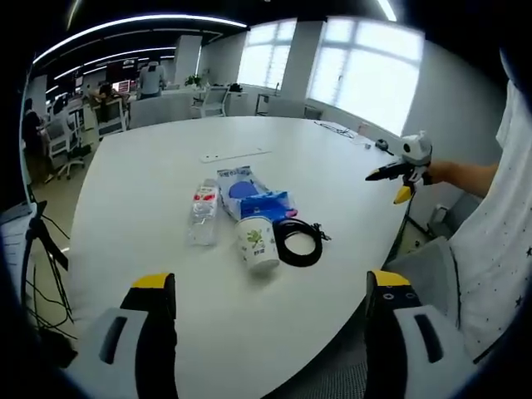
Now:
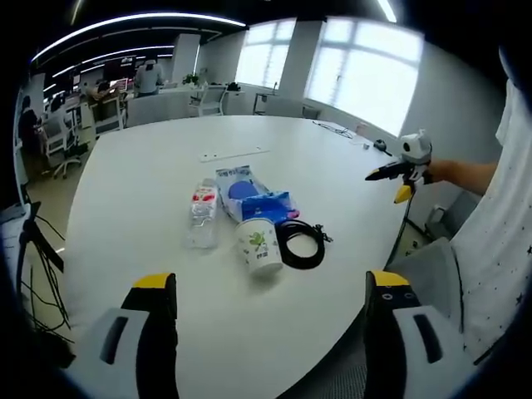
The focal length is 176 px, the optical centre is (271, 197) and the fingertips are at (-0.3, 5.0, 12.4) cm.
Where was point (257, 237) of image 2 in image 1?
[254, 234]
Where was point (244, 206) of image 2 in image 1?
[243, 205]
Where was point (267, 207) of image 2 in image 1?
[266, 206]
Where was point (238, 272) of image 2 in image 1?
[237, 269]
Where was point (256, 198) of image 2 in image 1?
[255, 197]
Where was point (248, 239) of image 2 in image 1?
[246, 237]
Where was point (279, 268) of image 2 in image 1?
[276, 265]
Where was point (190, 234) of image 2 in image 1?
[191, 232]
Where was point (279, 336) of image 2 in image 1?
[276, 331]
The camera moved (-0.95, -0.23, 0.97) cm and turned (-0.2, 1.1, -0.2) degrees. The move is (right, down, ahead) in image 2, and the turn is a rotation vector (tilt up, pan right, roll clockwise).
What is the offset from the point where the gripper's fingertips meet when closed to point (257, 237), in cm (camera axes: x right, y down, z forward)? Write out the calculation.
In image 1: (254, 234)
Lens distortion: small
Corrected for the turn = (254, 234) rotated by (0.2, -1.1, 0.2) degrees = (250, 233)
Disparity in x = 250 - 257 = -7 px, too small to triangulate
Depth ≈ 26.4 cm
Right of the camera = (x - centre x) · depth / focal length = (257 - 271) · 26.4 / 176 = -2.1 cm
Down from the camera = (y - centre y) · depth / focal length = (237 - 197) · 26.4 / 176 = 6.0 cm
From the fingertips = (right, down, depth) - fingertips = (-2.1, 6.0, 26.4) - (-0.3, 5.0, 12.4) = (-1.8, 1.0, 14.0) cm
Would the fingertips close on that exact spot? no
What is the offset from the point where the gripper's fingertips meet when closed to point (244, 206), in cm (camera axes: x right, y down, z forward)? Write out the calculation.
In image 1: (243, 205)
Lens distortion: small
Corrected for the turn = (243, 205) rotated by (0.2, -1.1, 0.2) degrees = (240, 204)
Disparity in x = 240 - 244 = -4 px, too small to triangulate
Depth ≈ 32.1 cm
Right of the camera = (x - centre x) · depth / focal length = (244 - 271) · 32.1 / 176 = -4.9 cm
Down from the camera = (y - centre y) · depth / focal length = (206 - 197) · 32.1 / 176 = 1.6 cm
From the fingertips = (right, down, depth) - fingertips = (-4.9, 1.6, 32.1) - (-0.3, 5.0, 12.4) = (-4.6, -3.4, 19.7) cm
Would the fingertips close on that exact spot? no
